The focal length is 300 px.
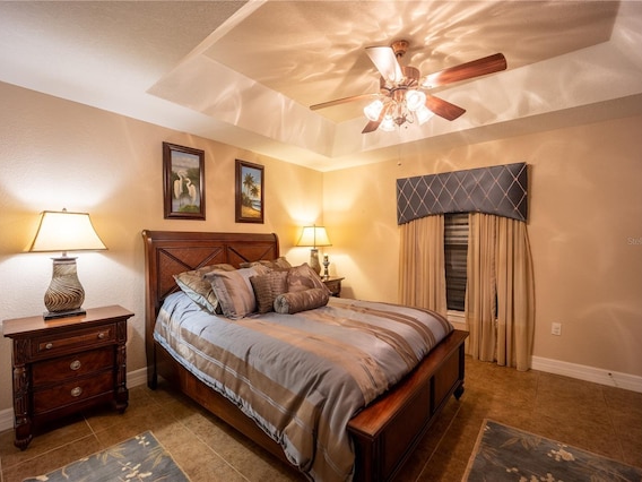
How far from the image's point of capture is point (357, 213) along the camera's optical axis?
182 inches

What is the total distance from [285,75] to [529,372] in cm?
379

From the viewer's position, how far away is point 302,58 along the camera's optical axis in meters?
2.56

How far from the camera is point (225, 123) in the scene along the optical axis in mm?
2934

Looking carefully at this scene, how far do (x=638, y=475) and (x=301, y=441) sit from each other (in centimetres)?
197

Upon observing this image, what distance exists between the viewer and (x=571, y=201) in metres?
3.14

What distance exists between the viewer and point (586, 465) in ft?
6.22

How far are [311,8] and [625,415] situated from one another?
3.75 m

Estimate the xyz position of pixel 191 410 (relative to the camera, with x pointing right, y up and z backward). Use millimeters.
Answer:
(-1045, -1355, -2393)

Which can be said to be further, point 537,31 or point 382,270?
point 382,270

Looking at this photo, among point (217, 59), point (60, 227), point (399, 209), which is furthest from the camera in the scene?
point (399, 209)

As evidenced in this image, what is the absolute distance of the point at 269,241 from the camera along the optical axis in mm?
3985

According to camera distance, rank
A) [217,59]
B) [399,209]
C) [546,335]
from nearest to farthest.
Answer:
1. [217,59]
2. [546,335]
3. [399,209]

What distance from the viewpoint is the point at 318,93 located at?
3198mm

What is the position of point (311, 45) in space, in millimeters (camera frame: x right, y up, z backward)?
(-84, 1537, -2401)

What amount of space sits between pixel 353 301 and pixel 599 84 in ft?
8.91

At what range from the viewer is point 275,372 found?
65.1 inches

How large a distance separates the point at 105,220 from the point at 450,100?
355 centimetres

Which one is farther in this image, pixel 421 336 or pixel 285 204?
pixel 285 204

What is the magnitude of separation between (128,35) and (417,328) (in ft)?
8.73

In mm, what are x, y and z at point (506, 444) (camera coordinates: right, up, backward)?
(1215, -1336, -2071)

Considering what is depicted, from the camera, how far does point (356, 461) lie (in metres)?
1.36

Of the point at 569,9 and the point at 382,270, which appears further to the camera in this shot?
the point at 382,270
